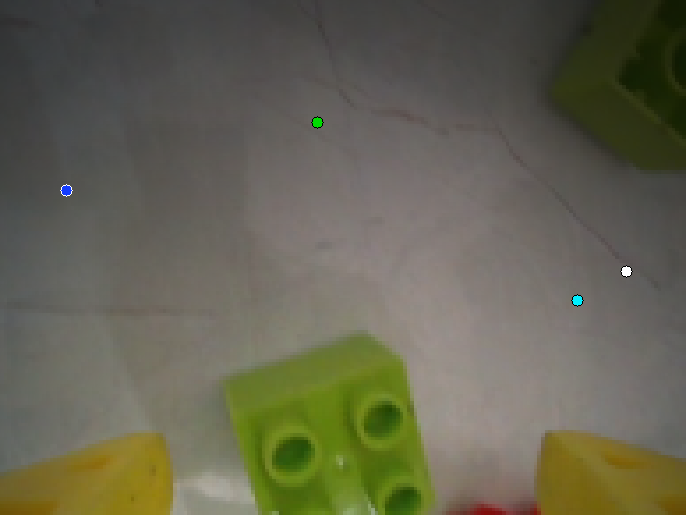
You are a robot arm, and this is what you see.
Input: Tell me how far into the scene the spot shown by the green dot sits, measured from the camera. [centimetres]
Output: 11.3 centimeters.
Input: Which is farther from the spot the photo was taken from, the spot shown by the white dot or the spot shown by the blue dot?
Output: The spot shown by the white dot.
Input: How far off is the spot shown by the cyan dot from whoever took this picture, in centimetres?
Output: 13.6 centimeters.
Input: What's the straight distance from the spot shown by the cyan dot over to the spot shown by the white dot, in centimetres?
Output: 1.5 centimeters.
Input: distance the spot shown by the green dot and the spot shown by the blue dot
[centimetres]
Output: 4.7 centimeters.
